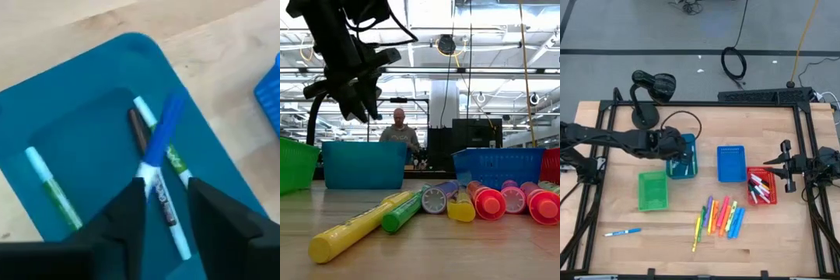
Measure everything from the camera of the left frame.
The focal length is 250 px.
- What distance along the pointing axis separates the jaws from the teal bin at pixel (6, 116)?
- 5.7 centimetres
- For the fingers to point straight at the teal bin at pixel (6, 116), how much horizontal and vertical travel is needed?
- left 9.5 centimetres; up 1.7 centimetres
